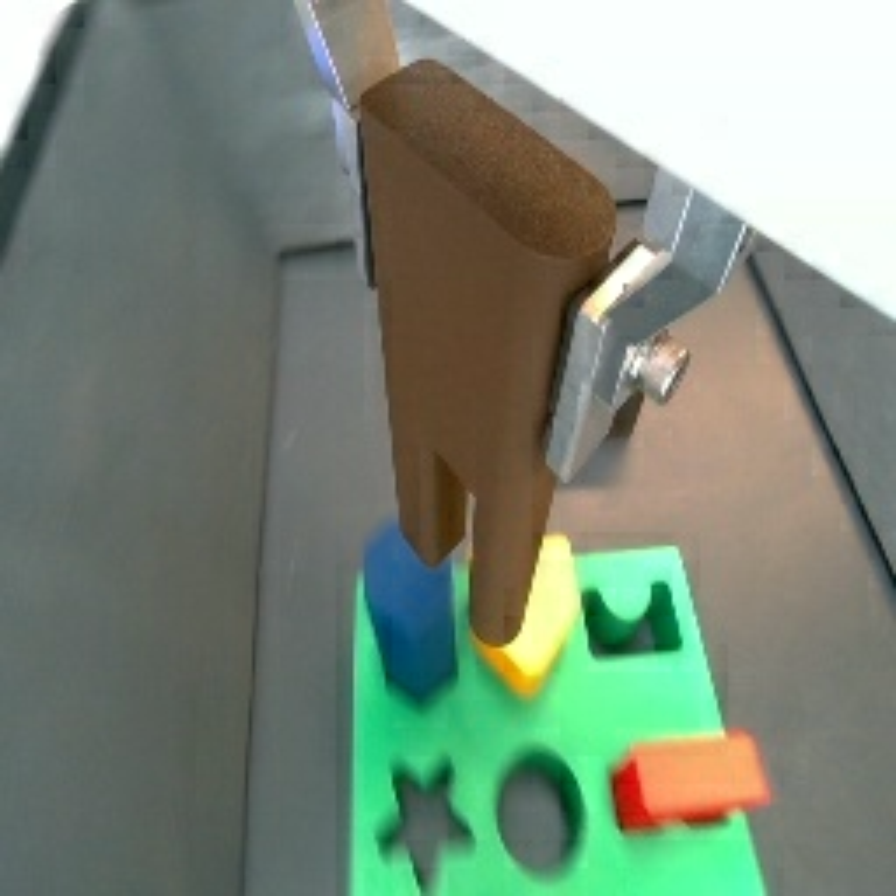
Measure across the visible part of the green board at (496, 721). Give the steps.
Real size ≈ 22.7 cm
Edge pixels: (355, 721), (719, 721)
Apparent size = 719 − 355 = 364 px
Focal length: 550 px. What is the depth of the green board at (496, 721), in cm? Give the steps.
Depth = focal length × real size ÷ apparent size = 550 × 22.7 ÷ 364 = 34.3 cm
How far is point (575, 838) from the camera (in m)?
0.339
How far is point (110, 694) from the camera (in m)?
0.330
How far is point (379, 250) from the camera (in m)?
0.151
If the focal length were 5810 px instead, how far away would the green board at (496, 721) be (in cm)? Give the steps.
Depth = focal length × real size ÷ apparent size = 5810 × 22.7 ÷ 364 = 362.3 cm
